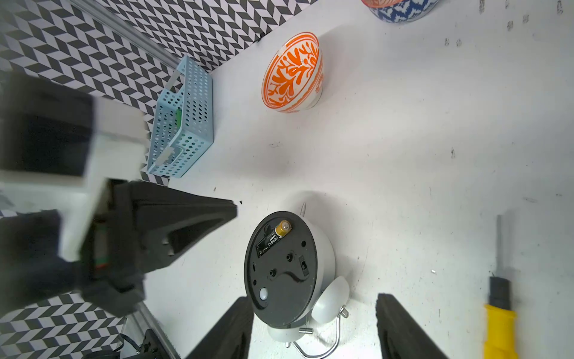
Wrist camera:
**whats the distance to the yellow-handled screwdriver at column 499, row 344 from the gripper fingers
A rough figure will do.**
About 6 inches.

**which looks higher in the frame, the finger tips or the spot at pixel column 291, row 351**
The finger tips.

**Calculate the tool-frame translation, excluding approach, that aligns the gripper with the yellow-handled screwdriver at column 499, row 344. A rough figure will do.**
Right 5 inches; down 3 inches.

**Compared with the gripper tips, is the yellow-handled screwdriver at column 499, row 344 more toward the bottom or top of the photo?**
Bottom.

